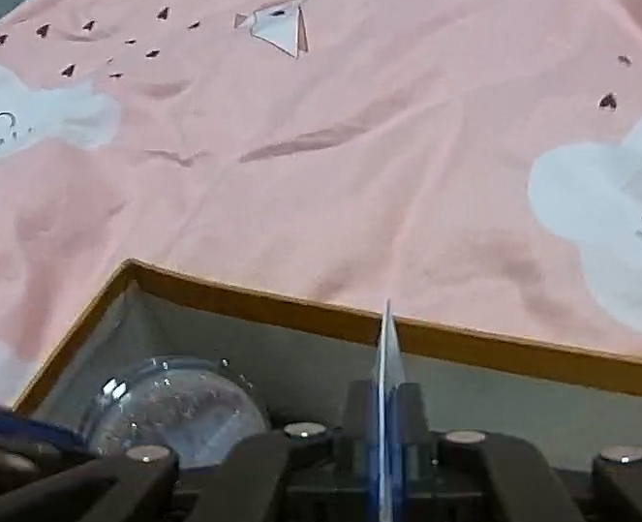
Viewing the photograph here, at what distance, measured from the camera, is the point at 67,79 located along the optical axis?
58.8 centimetres

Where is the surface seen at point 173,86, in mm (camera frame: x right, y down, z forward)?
(-114, -132, 538)

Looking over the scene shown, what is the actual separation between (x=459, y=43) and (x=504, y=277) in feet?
0.756

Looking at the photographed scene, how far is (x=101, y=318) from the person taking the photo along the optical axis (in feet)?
0.874

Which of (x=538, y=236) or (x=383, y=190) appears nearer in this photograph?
(x=538, y=236)

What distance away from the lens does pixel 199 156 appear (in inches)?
18.64

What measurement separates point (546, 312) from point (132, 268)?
0.187 meters

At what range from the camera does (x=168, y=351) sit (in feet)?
1.001

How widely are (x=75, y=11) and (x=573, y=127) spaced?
49.0cm

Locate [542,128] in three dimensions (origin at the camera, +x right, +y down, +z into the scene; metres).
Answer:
(0.124, -0.075, 0.391)

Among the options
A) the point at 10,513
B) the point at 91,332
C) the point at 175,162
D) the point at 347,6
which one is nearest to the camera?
the point at 10,513

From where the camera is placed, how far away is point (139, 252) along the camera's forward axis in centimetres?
41.7

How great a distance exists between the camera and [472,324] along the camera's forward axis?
0.338 meters

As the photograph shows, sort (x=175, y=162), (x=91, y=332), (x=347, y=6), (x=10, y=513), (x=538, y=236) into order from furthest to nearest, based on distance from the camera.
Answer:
(x=347, y=6) > (x=175, y=162) > (x=538, y=236) > (x=91, y=332) > (x=10, y=513)

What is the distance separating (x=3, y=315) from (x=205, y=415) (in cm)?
22.7

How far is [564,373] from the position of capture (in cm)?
20.6

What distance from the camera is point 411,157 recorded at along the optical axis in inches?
16.41

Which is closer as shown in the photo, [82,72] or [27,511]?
[27,511]

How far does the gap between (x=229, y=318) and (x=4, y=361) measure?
0.536 ft

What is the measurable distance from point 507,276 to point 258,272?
0.127 metres

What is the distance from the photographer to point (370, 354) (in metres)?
0.241

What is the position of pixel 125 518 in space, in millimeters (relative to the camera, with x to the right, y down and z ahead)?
(-23, 30, 78)
